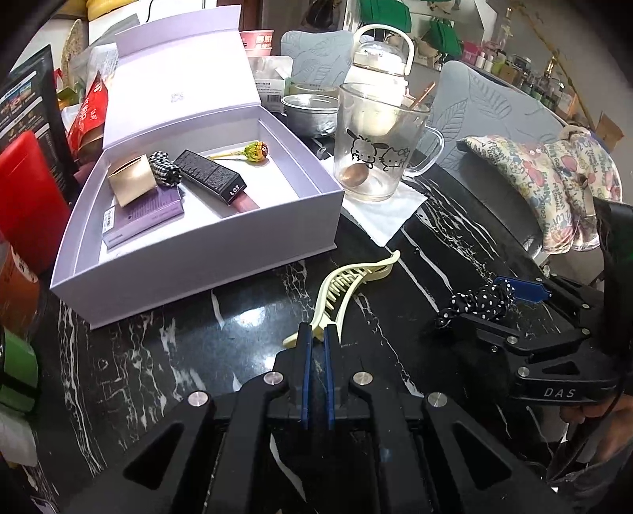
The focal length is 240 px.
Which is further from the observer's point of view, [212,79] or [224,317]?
[212,79]

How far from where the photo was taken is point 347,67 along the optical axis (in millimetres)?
446

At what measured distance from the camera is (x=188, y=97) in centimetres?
22.9

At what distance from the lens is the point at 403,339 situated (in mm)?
159

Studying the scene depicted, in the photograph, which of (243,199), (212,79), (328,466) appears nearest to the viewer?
(328,466)

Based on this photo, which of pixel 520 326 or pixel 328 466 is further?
pixel 520 326

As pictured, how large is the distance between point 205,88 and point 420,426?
38.7cm

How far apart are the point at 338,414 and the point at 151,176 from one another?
0.789ft

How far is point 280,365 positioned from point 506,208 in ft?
1.621

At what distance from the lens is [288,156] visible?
0.228 metres

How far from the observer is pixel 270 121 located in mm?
247

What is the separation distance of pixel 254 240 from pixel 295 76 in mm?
781

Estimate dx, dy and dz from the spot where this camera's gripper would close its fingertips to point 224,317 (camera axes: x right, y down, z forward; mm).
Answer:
(-62, -1, 26)

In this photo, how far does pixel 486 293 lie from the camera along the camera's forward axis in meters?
0.148

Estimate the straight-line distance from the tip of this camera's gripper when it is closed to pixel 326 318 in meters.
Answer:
0.017

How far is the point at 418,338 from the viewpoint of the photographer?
0.524 feet

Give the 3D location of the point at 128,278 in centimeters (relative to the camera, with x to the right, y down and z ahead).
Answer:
(-11.8, 0.7, 12.1)

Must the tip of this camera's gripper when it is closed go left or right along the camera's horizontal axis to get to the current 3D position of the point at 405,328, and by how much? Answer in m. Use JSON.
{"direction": "right", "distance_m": 0.066}

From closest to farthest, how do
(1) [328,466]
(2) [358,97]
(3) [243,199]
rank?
(1) [328,466], (2) [358,97], (3) [243,199]

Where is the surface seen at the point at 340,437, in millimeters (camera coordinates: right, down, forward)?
(15, 100, 118)

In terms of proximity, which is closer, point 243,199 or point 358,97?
point 358,97

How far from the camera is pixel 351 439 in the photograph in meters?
0.117

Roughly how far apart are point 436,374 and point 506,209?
15.93 inches

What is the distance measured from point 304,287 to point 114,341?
0.512ft

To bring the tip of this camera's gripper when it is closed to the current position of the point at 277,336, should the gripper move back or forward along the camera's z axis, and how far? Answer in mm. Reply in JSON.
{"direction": "forward", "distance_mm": 23}

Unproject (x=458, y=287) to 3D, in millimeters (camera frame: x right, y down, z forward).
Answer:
(128, 17, 190)

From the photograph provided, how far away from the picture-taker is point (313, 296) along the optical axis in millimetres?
173
